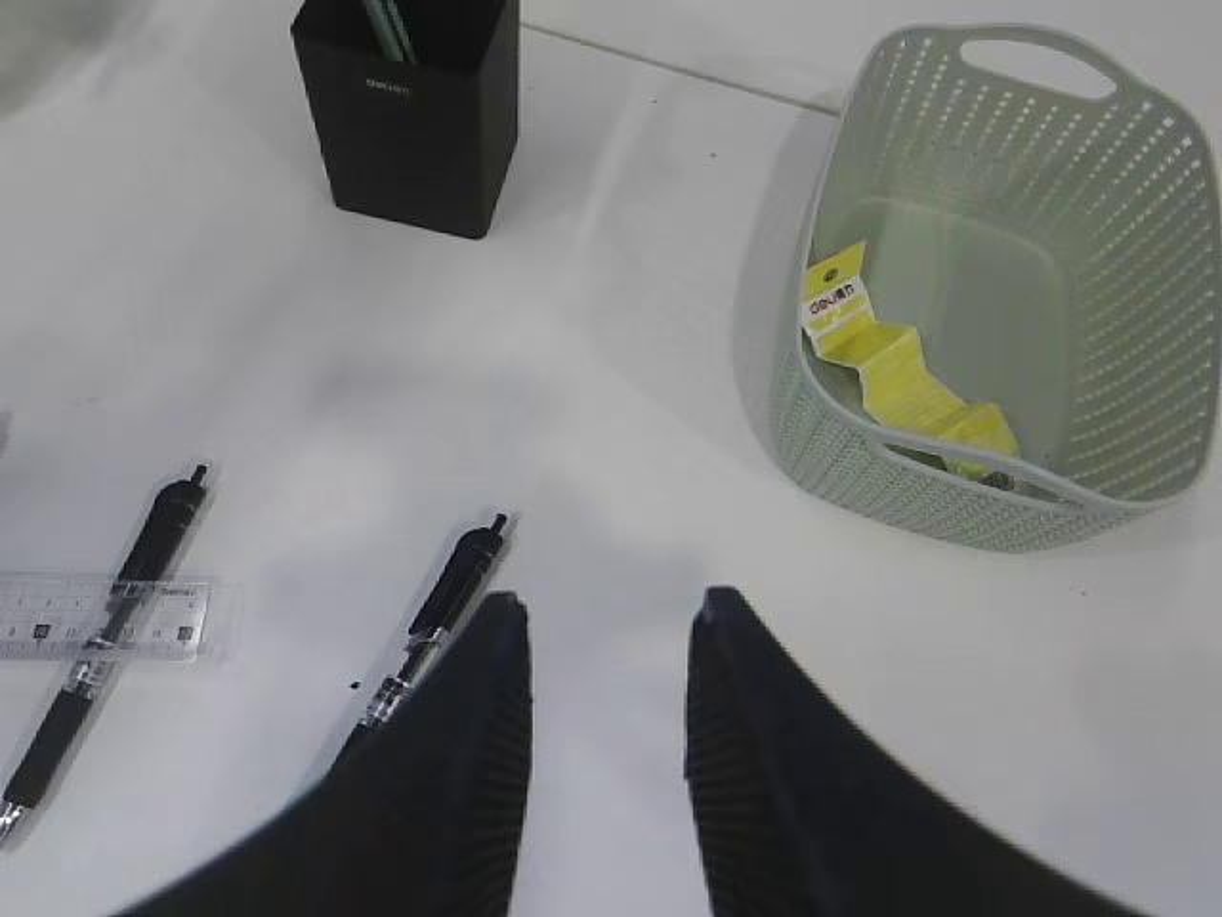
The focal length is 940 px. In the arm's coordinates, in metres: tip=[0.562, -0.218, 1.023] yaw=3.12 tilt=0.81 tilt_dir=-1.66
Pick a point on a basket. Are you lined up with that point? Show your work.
Basket: pixel (955, 480)
Spot straight below the gripper: (549, 736)
Error right in the picture ≈ 0.138 m
Error up in the picture ≈ 0.079 m
Picture right, in the arm's axes = (cos(yaw), sin(yaw)) = (cos(3.12), sin(3.12)) = (-1.000, 0.022)
Picture up, in the arm's axes = (-sin(yaw), cos(yaw)) = (-0.022, -1.000)
Move = error right × picture right + error up × picture up = 0.138 × (-1.000, 0.022) + 0.079 × (-0.022, -1.000) = (-0.140, -0.076) m
Goal = tip + move = (0.562, -0.218) + (-0.140, -0.076) = (0.422, -0.294) m
Length of the move = √((-0.140)² + (-0.076)²) = 0.159 m
Lined up (within 0.02 m)? 0.159 ≥ 0.02, so no
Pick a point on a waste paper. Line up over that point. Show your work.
Waste paper: pixel (896, 375)
Spot straight below the gripper: (549, 736)
Error right in the picture ≈ 0.153 m
Error up in the picture ≈ 0.151 m
Picture right, in the arm's axes = (cos(yaw), sin(yaw)) = (cos(3.12), sin(3.12)) = (-1.000, 0.022)
Picture up, in the arm's axes = (-sin(yaw), cos(yaw)) = (-0.022, -1.000)
Move = error right × picture right + error up × picture up = 0.153 × (-1.000, 0.022) + 0.151 × (-0.022, -1.000) = (-0.156, -0.148) m
Goal = tip + move = (0.562, -0.218) + (-0.156, -0.148) = (0.406, -0.366) m
Length of the move = √((-0.156)² + (-0.148)²) = 0.215 m
Lined up before moving (within 0.02 m)? 0.215 ≥ 0.02, so no
